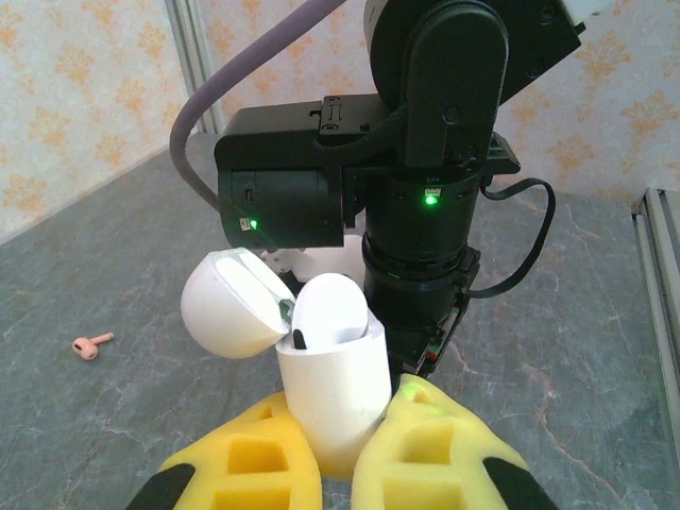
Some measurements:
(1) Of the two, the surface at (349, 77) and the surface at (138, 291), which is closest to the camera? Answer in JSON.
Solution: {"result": "surface at (138, 291)"}
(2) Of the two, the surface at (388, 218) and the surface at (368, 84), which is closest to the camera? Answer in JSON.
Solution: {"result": "surface at (388, 218)"}
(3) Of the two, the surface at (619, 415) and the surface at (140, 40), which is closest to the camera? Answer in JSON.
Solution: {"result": "surface at (619, 415)"}
